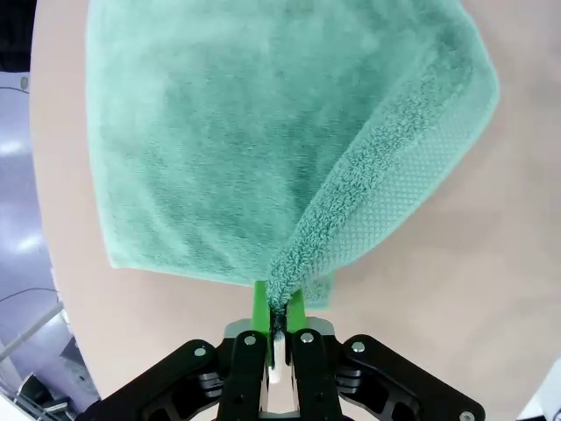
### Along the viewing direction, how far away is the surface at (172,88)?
about 22 centimetres

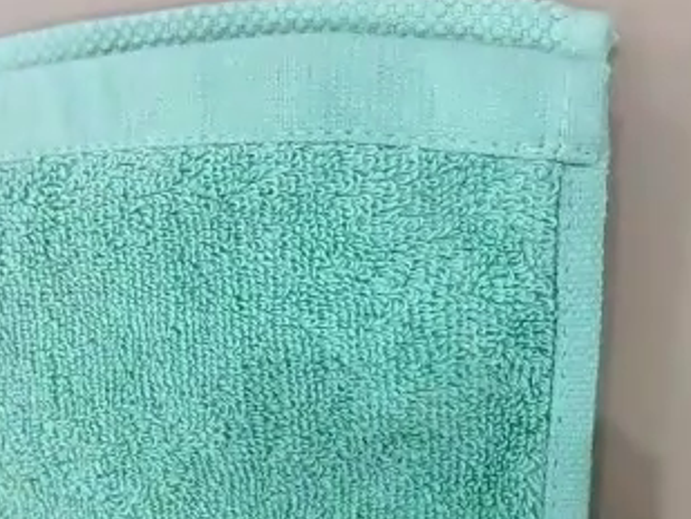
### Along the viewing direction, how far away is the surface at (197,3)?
about 15 centimetres

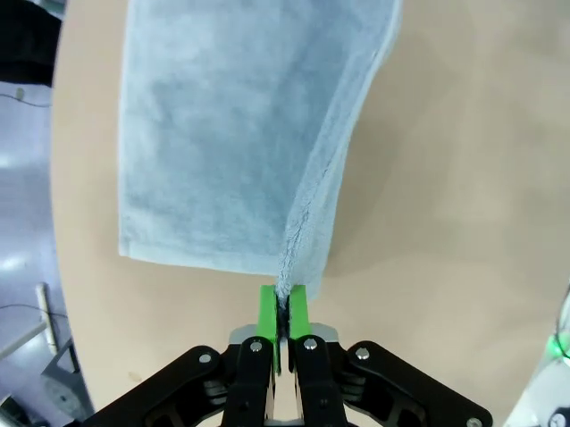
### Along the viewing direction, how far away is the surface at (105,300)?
about 33 centimetres

